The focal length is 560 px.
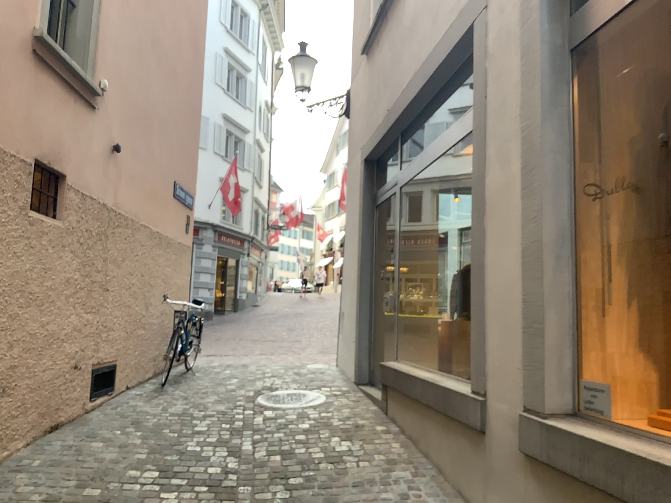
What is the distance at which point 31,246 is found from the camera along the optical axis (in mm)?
3895

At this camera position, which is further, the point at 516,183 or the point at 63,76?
the point at 63,76

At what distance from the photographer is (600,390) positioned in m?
2.44

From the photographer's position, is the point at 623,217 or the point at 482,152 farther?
the point at 482,152

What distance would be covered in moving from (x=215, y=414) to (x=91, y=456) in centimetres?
133

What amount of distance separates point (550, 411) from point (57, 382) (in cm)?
356

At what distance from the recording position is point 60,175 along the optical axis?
427cm

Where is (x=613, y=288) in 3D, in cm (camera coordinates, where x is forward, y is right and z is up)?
(264, 133, -17)

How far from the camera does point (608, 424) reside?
2275mm

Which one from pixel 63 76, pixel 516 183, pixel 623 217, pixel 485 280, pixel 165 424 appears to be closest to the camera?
pixel 623 217

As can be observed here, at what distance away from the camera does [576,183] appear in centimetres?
264

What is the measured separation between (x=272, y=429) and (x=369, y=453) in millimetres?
926

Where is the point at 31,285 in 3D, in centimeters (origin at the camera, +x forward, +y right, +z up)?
(391, -208, -24)

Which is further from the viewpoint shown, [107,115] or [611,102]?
[107,115]

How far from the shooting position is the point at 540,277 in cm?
263

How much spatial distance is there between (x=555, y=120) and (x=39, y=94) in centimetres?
341

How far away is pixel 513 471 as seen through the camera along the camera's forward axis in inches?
109

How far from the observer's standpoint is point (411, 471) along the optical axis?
12.0 feet

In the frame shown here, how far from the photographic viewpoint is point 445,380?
378cm

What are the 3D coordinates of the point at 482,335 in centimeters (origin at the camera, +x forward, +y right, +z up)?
(319, 87, -48)

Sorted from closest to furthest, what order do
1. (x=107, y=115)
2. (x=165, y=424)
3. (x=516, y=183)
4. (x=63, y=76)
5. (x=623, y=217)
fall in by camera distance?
(x=623, y=217), (x=516, y=183), (x=63, y=76), (x=165, y=424), (x=107, y=115)

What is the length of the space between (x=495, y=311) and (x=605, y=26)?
1.48 meters

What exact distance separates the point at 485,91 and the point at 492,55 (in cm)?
21
